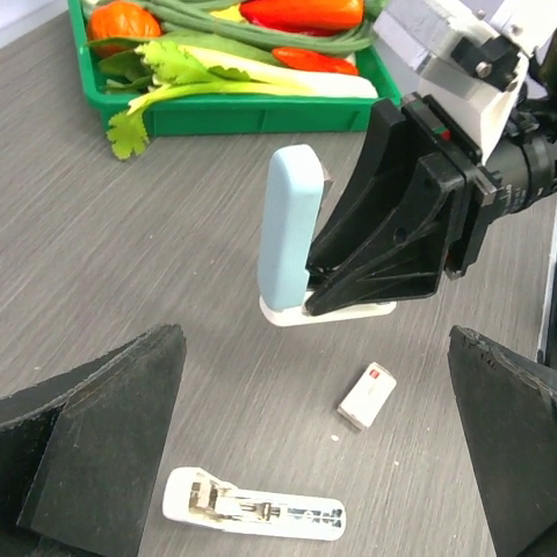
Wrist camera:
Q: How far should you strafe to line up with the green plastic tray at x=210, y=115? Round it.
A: Left by 5 in
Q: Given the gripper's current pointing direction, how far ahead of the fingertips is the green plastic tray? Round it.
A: 15 in
